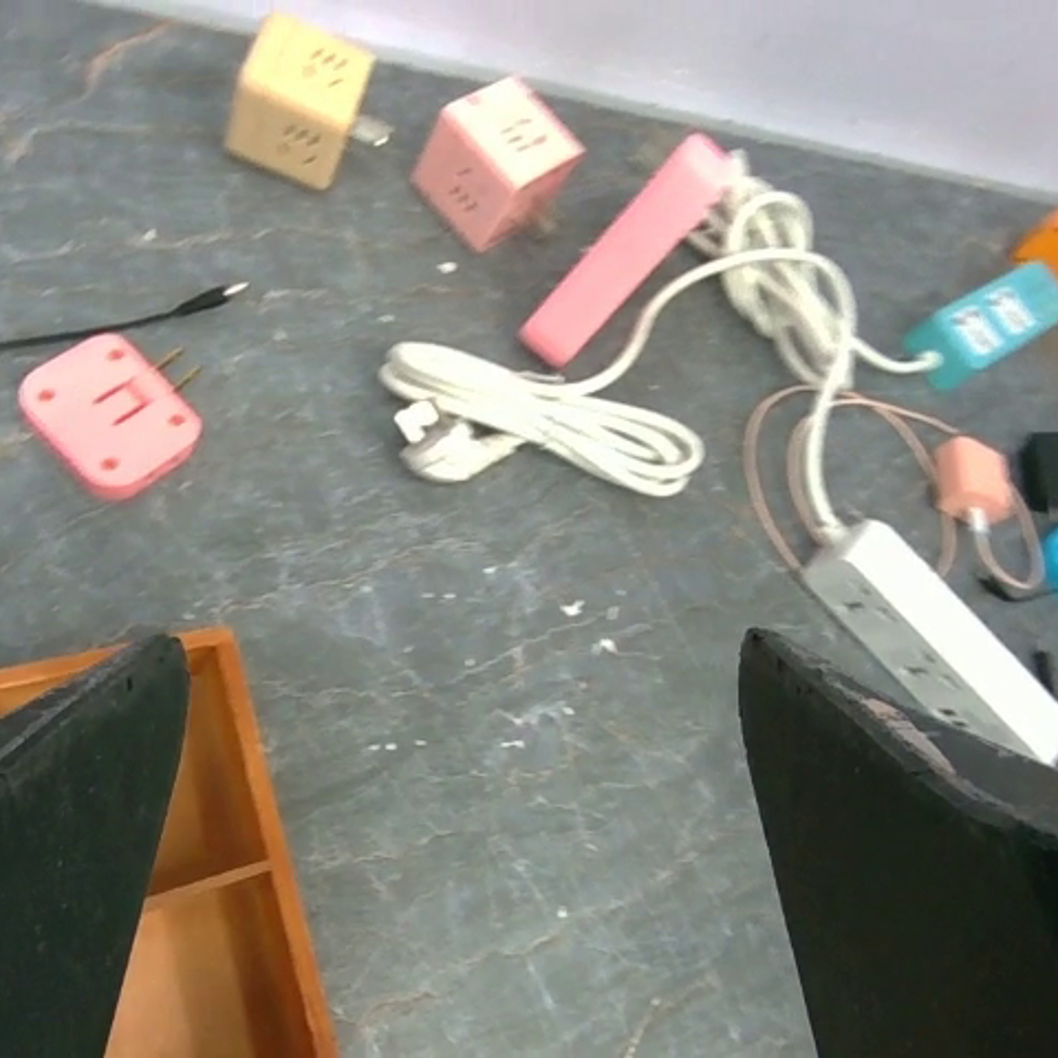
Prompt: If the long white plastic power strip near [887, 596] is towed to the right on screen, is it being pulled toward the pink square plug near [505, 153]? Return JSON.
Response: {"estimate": "no"}

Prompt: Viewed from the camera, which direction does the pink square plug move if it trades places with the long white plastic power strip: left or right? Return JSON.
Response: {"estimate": "right"}

